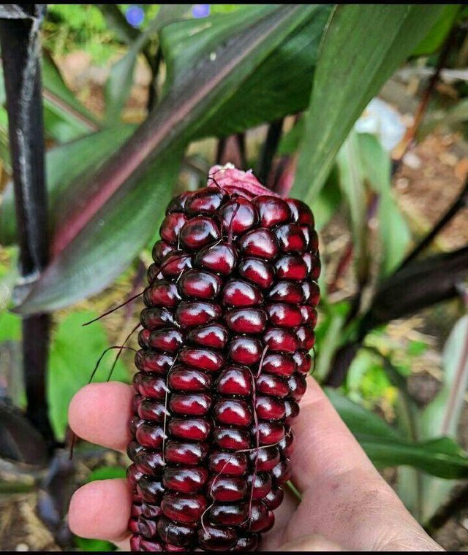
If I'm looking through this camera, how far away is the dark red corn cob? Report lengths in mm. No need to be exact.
258 mm
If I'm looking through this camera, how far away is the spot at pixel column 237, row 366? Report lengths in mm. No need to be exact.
257 mm
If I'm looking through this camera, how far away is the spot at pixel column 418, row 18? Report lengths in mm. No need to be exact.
272 mm
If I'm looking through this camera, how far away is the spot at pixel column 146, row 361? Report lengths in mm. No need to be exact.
265 mm
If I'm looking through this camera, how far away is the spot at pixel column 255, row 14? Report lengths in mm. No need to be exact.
317 mm
